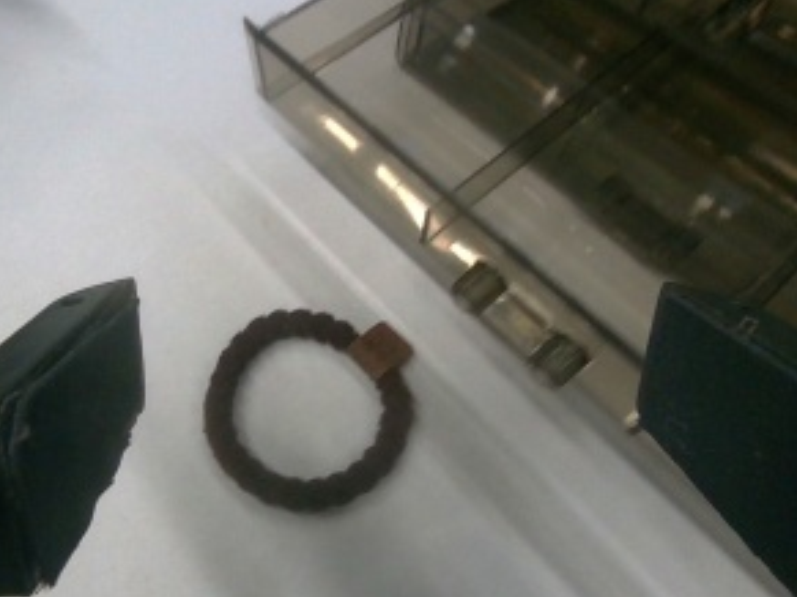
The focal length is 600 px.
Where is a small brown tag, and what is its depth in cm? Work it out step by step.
Location: (382, 349)
Edges: (365, 334), (396, 369)
Span in pixels = √((396 − 365)² + (369 − 334)²) = 47 px
Actual span ≈ 1.4 cm
Distance = focal length × actual span ÷ span in pixels = 600 × 1.4 ÷ 47 = 17.9 cm
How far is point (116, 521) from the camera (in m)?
0.158
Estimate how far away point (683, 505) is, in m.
0.166
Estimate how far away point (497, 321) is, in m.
0.144
